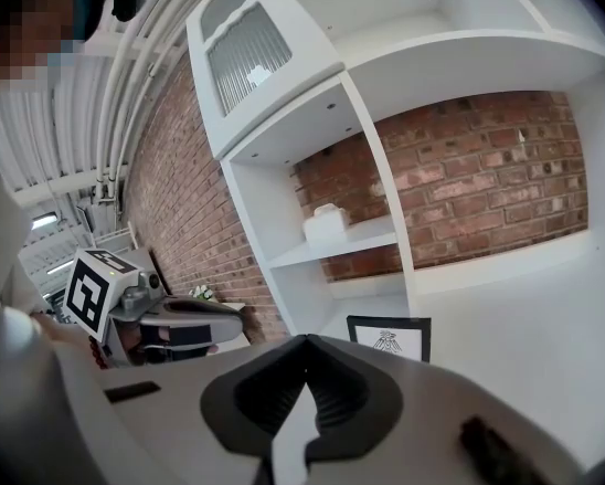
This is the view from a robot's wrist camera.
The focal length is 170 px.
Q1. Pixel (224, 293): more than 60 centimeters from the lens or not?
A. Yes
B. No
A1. A

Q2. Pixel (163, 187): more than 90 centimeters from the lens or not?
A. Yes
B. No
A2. A

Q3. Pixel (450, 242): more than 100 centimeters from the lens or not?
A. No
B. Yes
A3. A

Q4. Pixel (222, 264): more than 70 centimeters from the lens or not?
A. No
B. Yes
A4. B

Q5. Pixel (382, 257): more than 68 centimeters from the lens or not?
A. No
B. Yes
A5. A

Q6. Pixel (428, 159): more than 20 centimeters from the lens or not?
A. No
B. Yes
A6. B

